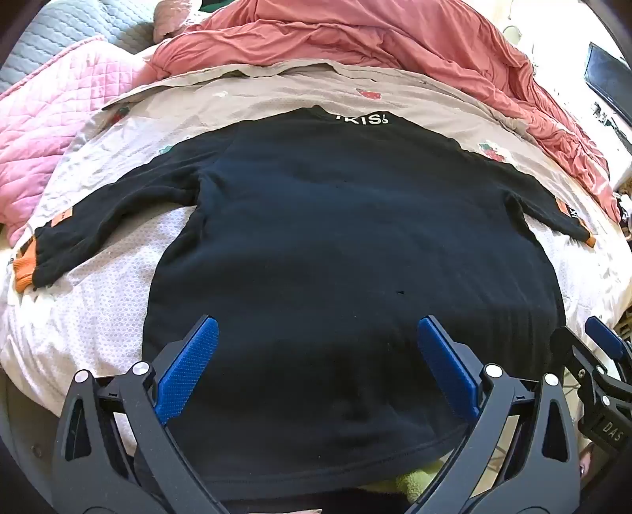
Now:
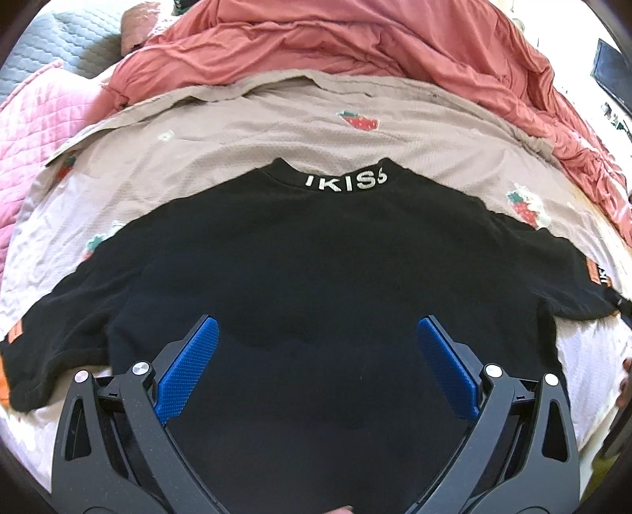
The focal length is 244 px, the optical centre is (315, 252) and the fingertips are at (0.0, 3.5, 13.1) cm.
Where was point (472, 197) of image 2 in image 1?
[449, 138]
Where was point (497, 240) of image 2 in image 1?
[470, 160]
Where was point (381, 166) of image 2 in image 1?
[384, 114]
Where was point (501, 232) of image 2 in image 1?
[472, 158]
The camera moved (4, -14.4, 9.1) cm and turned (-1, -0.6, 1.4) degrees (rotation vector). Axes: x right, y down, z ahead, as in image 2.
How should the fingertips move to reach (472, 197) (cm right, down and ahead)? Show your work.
In image 1: (449, 138)
Lens distortion: too large to triangulate
Depth ~ 24.9 cm
Right of the camera ~ 19.3 cm
Down from the camera ~ -6.8 cm
From the fingertips = (right, down, depth) - fingertips = (19.3, -6.8, 24.9) - (0.0, 3.5, 13.1) = (19.3, -10.3, 11.8) cm
If I closed now, would that point be between the fingertips? no
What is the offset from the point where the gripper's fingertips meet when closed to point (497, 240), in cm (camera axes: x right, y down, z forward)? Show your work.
In image 1: (470, 160)
Lens distortion: too large to triangulate
Depth ~ 21.0 cm
Right of the camera ~ 19.8 cm
Down from the camera ~ -1.3 cm
From the fingertips = (right, down, depth) - fingertips = (19.8, -1.3, 21.0) - (0.0, 3.5, 13.1) = (19.8, -4.8, 7.9) cm
If I closed now, would that point be between the fingertips? no
